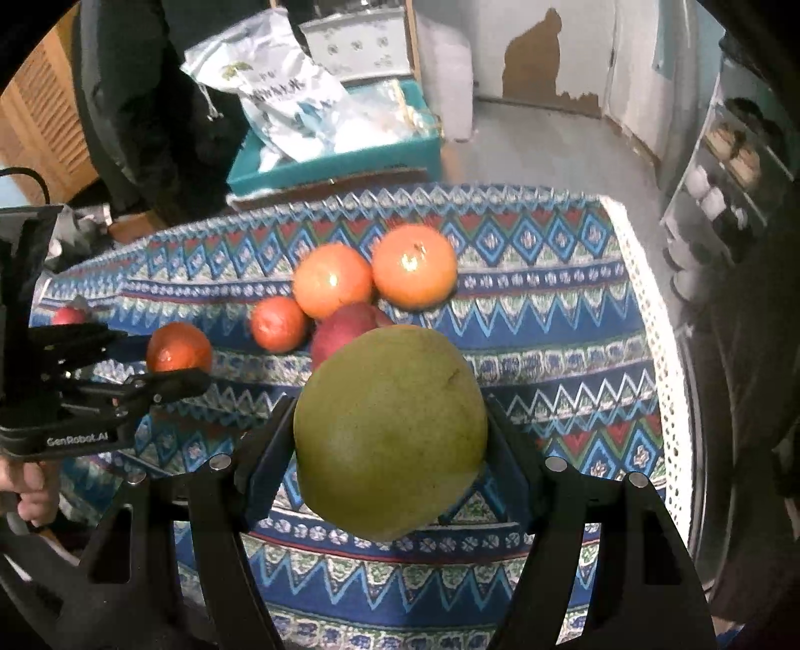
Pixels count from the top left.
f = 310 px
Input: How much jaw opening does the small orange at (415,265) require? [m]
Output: 0.063 m
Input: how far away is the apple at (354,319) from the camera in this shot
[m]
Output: 0.190 m
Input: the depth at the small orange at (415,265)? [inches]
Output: 8.5 in
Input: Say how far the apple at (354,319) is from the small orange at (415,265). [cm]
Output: 6.1 cm
